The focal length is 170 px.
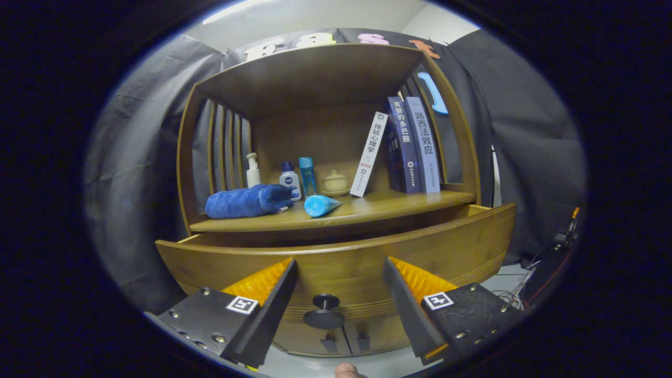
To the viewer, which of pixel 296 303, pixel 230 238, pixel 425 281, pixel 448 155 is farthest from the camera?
pixel 448 155

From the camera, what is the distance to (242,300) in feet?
0.21

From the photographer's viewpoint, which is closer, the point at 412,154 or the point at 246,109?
the point at 412,154

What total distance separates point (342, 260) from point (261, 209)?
21.4cm

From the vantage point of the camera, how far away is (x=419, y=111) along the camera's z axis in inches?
12.20

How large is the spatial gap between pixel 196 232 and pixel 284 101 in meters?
0.50

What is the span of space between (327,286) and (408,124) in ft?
1.28

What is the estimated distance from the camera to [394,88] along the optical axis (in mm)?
437

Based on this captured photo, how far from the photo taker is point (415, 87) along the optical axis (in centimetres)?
33.3

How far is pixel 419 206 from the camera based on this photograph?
23.8 centimetres

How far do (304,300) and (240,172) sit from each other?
0.47 m

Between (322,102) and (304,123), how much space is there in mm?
107

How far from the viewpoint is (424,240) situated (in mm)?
151

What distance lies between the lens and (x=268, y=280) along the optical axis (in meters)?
0.10

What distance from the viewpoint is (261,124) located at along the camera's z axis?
1.826 feet

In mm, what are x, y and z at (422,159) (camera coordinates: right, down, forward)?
(173, -87, 326)

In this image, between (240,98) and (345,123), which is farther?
(345,123)

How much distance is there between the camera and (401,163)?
0.37m

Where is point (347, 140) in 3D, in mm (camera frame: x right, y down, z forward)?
(26, -221, 569)

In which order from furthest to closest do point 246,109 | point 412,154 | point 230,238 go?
point 246,109
point 412,154
point 230,238

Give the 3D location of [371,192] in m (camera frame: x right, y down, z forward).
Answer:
(0.093, -0.012, 0.505)

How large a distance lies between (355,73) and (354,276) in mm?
503

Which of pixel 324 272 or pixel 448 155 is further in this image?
pixel 448 155
